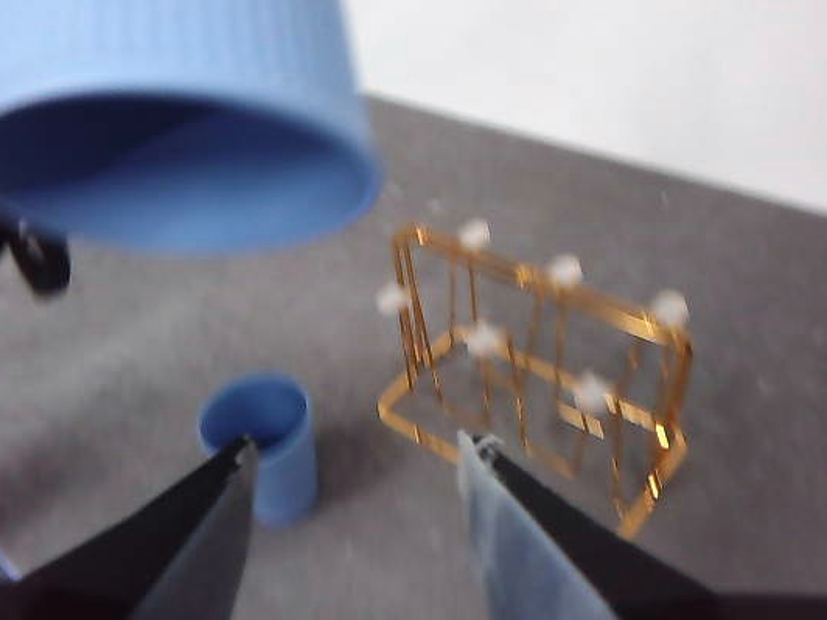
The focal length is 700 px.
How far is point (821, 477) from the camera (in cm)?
52.1
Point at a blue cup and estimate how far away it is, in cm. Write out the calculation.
Pixel: (261, 406)
Endpoints: (227, 386), (315, 498)
Apparent span = √((315 - 227)² + (498 - 386)²) = 142 px
Physical span ≈ 11.3 cm
Depth = focal length · physical span / apparent span = 700 · 11.3 / 142 = 55.7 cm
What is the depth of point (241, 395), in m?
0.531
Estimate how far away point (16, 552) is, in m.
0.557
